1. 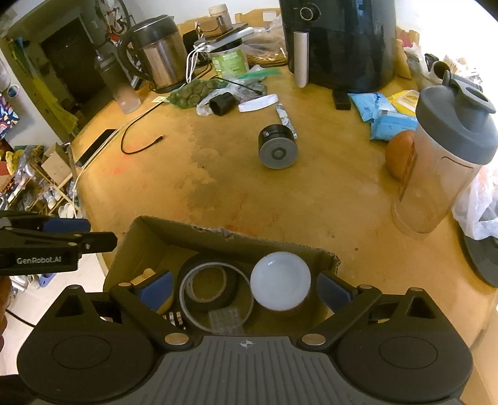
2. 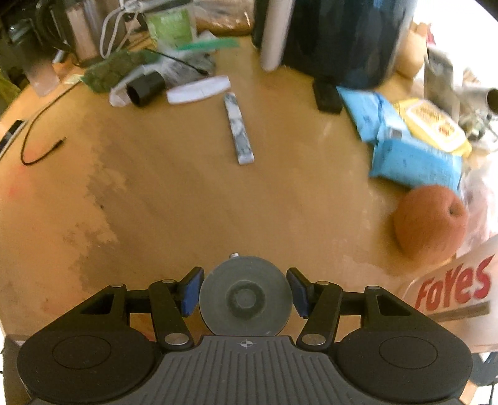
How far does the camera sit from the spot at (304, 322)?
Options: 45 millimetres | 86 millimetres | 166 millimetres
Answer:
166 millimetres
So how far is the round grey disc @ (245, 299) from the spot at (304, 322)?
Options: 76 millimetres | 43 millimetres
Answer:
76 millimetres
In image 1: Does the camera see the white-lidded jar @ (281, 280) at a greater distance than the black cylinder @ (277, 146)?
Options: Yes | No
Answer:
No
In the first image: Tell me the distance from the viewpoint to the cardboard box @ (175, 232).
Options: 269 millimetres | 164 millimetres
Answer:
269 millimetres
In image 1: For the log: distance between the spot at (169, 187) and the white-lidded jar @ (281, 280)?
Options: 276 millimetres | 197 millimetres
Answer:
276 millimetres
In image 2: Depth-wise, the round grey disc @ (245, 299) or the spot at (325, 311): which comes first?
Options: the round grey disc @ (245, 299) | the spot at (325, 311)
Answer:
the spot at (325, 311)
